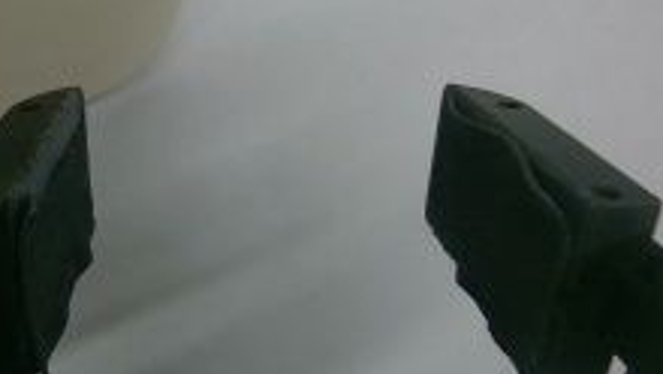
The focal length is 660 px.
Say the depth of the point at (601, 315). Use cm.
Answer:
Approx. 8.6 centimeters.
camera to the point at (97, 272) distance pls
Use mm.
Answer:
Approx. 146 millimeters.
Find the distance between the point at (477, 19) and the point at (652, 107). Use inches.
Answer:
Approx. 2.3 inches.
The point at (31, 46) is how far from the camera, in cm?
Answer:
Approx. 11.4 centimeters.
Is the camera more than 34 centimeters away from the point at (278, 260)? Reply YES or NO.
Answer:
NO.
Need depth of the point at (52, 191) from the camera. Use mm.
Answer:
Approx. 82 millimeters.
